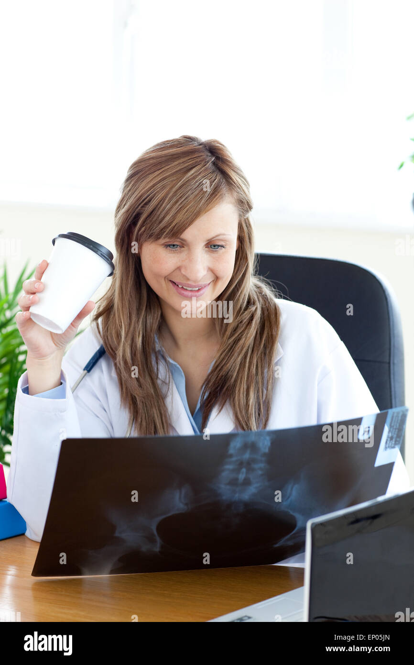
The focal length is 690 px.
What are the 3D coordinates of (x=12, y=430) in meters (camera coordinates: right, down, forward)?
(-0.63, 0.32, 2.23)

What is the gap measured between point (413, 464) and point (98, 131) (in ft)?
6.04

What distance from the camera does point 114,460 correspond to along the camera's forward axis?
2.39ft

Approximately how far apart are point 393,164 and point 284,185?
1.44 feet

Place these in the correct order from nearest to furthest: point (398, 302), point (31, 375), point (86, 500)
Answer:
1. point (86, 500)
2. point (31, 375)
3. point (398, 302)

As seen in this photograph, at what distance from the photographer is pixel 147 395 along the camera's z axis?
1.32 m

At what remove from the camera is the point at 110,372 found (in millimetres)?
1374

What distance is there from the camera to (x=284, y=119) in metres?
2.78

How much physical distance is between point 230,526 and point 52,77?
243 centimetres

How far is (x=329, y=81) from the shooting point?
2.73 metres

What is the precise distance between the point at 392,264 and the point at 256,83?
0.92 m

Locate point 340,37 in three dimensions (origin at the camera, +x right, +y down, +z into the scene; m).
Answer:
(0.53, -1.17, 2.71)

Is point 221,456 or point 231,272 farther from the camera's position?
point 231,272

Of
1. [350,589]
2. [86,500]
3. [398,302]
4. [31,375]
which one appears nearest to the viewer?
[350,589]

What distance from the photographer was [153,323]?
56.3 inches

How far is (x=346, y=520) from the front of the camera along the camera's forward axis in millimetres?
617

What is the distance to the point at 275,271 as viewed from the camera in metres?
1.52

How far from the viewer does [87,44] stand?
2.80 meters

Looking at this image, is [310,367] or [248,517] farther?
[310,367]

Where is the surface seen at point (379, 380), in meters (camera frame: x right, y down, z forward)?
(0.34, 0.09, 1.35)

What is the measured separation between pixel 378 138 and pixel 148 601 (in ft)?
7.73

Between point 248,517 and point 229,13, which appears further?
point 229,13

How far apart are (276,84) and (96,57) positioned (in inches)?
29.4
